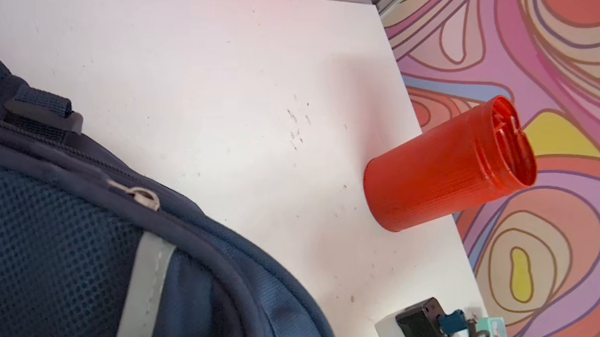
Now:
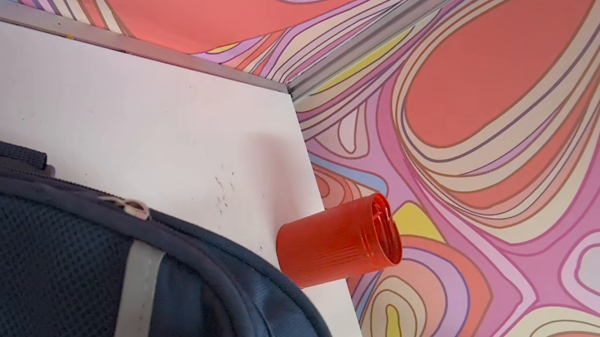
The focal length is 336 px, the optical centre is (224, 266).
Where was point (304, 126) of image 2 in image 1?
[395, 43]
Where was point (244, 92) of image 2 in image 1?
[318, 9]
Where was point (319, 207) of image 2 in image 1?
[418, 133]
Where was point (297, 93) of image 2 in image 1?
[384, 3]
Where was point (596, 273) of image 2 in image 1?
out of view
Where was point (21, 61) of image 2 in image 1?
[77, 6]
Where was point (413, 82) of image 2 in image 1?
out of view
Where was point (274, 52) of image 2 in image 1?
out of view
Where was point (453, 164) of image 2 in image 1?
out of view
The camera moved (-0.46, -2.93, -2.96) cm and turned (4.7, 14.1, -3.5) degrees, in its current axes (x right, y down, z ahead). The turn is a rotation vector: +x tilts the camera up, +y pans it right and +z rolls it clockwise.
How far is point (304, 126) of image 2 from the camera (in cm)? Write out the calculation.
Match in image 1: (395, 43)
Lens distortion: small, but non-square pixels can throw off triangulation
Depth by eye ~ 75.2 cm
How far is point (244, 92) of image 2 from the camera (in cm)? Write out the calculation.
Match in image 1: (318, 9)
Lens distortion: small, but non-square pixels can throw off triangulation
Depth by eye ~ 56.9 cm
